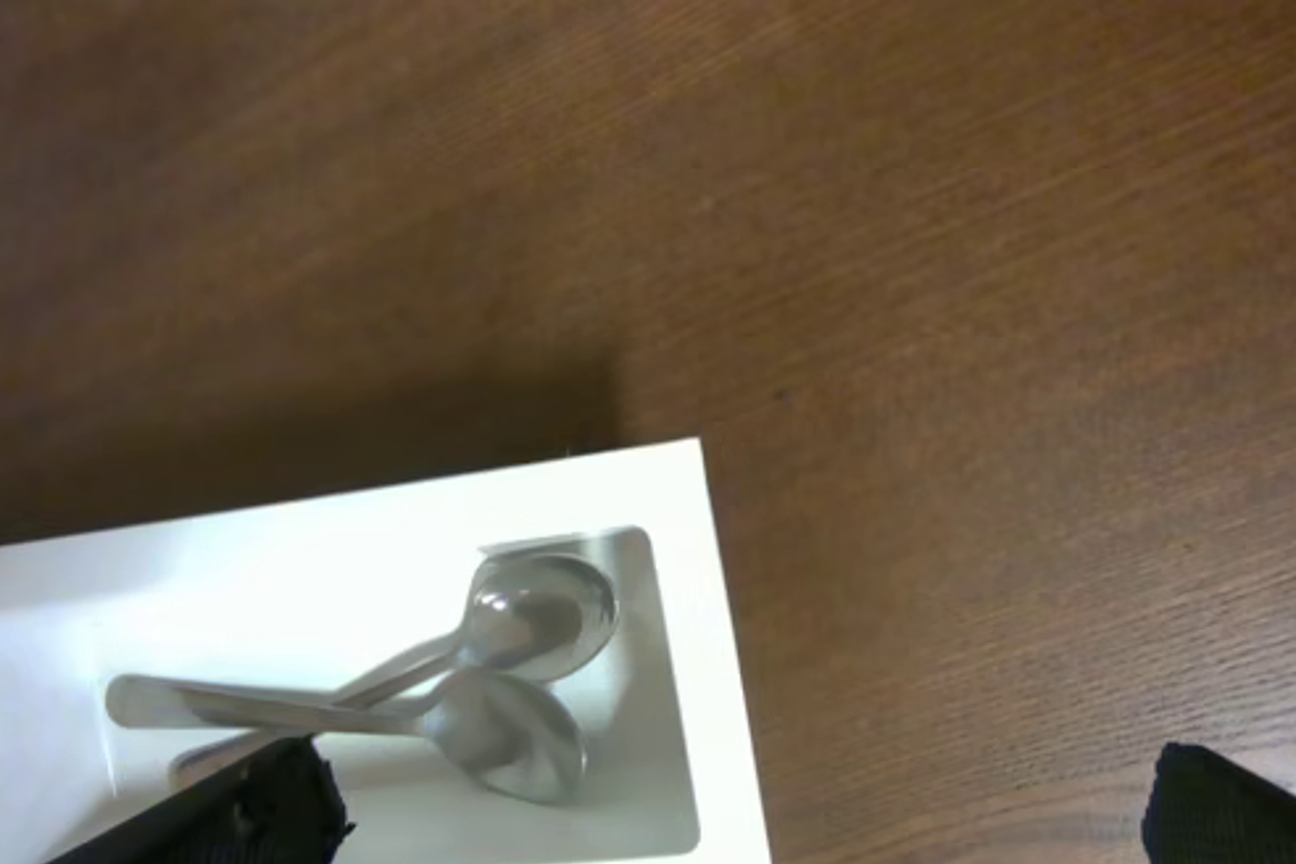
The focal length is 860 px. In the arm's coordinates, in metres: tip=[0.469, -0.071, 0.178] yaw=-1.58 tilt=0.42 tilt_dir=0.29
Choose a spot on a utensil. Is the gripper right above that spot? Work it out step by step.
Utensil: pixel (491, 720)
Spot straight below the gripper: (809, 565)
Error right in the picture ≈ -0.103 m
Error up in the picture ≈ -0.051 m
Picture right, in the arm's axes = (cos(yaw), sin(yaw)) = (cos(-1.58), sin(-1.58)) = (-0.009, -1.000)
Picture up, in the arm's axes = (-sin(yaw), cos(yaw)) = (1.000, -0.009)
Move = error right * picture right + error up * picture up = -0.103 * (-0.009, -1.000) + (-0.051) * (1.000, -0.009) = (-0.050, 0.103) m
New position = tip + move = (0.469, -0.071) + (-0.050, 0.103) = (0.419, 0.032) m
Length of the move = sqrt((-0.050)^2 + 0.103^2) = 0.114 m
Lined up (within 0.02 m)? 0.114 >= 0.02, so no
